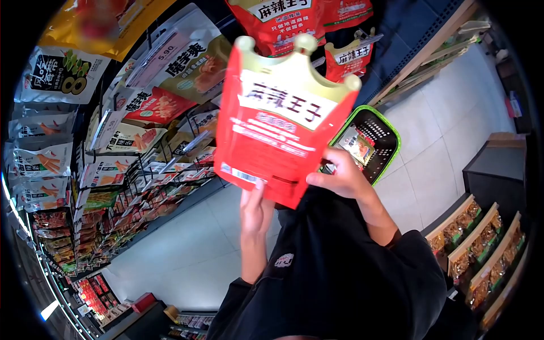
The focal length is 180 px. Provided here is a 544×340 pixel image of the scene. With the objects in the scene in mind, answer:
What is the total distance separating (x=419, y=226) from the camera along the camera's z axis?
1147 mm

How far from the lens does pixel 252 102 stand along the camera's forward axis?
22.4 cm

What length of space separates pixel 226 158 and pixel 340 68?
57.0 centimetres

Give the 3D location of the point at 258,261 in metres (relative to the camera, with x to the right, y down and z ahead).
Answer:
(-0.027, 0.201, 0.366)

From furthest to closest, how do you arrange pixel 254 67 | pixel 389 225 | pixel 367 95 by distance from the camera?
pixel 367 95 → pixel 389 225 → pixel 254 67

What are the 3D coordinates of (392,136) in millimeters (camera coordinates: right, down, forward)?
(764, -234, 876)

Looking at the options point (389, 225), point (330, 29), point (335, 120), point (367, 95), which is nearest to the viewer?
point (335, 120)

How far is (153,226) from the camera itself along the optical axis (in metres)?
1.488

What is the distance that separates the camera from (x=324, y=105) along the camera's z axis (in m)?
0.212

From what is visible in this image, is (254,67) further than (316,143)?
No

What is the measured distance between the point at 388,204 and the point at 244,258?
1.418 meters

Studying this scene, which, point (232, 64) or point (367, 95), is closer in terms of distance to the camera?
point (232, 64)

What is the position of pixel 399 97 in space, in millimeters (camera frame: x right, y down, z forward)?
(1167, -687, 1138)

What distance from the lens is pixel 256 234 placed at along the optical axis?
0.336 meters

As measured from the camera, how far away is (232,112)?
0.242m

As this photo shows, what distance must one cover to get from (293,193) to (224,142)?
14.7cm

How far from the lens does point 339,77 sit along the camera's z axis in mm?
605

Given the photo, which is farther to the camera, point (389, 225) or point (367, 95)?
point (367, 95)

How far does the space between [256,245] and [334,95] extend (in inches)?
12.47

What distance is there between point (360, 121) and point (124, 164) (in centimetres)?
135.0

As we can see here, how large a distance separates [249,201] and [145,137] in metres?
0.399

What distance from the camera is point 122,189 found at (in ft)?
2.068

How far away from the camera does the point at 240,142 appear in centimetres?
26.8
